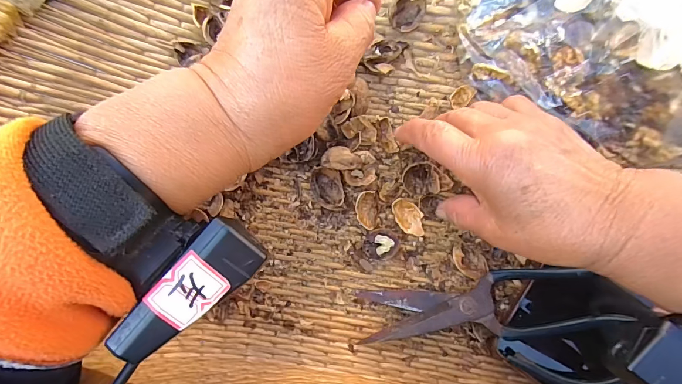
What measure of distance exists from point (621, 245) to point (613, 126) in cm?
12.9

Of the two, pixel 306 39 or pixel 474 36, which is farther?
pixel 474 36

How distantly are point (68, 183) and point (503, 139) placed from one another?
20.0cm

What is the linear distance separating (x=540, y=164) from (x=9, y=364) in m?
0.242

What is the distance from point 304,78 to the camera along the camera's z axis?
13.8 cm

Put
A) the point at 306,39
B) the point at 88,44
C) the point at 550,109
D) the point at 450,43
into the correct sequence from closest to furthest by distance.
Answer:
the point at 306,39, the point at 88,44, the point at 550,109, the point at 450,43

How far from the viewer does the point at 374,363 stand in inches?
10.82

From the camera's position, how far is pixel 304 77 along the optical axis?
13.8 centimetres

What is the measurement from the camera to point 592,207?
0.181m

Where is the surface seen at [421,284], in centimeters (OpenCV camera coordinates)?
(6.6, 7.7, 29.2)

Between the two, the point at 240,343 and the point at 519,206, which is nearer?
the point at 519,206

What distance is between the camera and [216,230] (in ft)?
0.481

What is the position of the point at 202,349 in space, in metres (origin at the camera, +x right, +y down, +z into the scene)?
(-0.100, 0.113, 0.248)

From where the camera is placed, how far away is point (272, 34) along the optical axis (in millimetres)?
133

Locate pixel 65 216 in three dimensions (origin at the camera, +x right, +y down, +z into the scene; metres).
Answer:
(-0.090, 0.008, 0.111)

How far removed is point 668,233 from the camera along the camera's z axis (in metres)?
0.167

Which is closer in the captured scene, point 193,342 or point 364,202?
point 193,342

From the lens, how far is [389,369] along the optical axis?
0.274m

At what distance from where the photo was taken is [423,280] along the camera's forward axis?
0.955 ft

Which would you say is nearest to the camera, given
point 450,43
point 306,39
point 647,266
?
point 306,39

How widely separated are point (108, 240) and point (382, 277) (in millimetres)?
216

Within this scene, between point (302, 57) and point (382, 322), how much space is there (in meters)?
0.225

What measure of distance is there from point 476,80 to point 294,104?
198 millimetres
